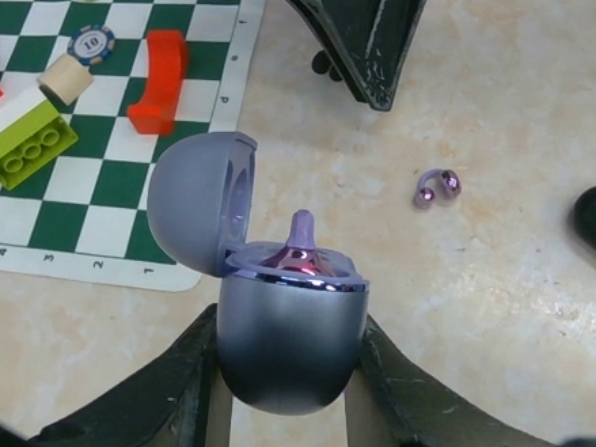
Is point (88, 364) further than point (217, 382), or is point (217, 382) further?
point (88, 364)

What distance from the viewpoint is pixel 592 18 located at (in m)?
0.43

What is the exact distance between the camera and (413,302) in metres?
0.35

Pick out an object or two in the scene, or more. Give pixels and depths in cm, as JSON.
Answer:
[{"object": "pale purple charging case", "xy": [292, 345], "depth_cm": 9.6}]

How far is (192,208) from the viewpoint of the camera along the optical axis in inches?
3.91

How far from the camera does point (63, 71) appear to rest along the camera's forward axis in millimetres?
446

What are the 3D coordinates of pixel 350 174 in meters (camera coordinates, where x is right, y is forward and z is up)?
(0.035, 0.397, 0.032)

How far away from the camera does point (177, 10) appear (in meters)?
0.48

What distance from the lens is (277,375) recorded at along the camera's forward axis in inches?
3.86

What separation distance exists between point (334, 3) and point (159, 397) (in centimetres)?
29.2

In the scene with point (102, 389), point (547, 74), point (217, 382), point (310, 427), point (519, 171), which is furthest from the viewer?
point (547, 74)

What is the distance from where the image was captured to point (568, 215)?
36.6 centimetres

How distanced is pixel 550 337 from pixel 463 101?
6.68 inches

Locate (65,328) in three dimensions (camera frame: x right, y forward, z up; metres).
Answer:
(-0.152, 0.376, -0.068)

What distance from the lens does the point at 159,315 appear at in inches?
14.64

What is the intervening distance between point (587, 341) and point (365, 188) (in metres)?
0.16

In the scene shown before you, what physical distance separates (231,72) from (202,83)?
2.3 centimetres

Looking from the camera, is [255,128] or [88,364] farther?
[255,128]
